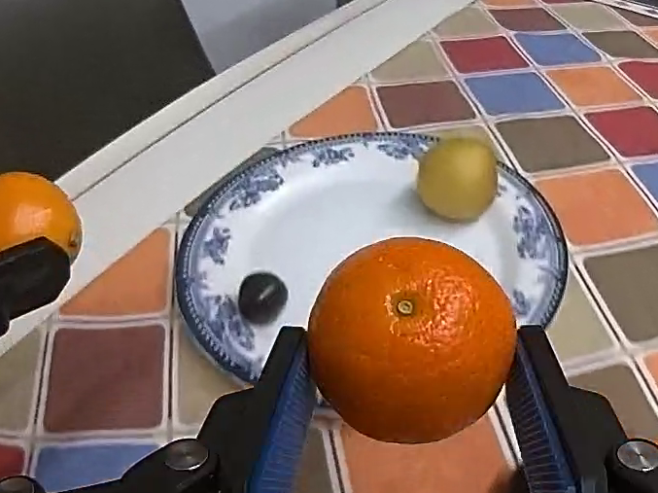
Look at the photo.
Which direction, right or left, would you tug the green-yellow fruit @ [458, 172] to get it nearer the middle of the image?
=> left
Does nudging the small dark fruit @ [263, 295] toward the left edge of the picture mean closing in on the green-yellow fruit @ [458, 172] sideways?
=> no
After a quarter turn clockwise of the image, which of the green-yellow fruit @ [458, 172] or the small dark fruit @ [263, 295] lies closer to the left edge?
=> the small dark fruit
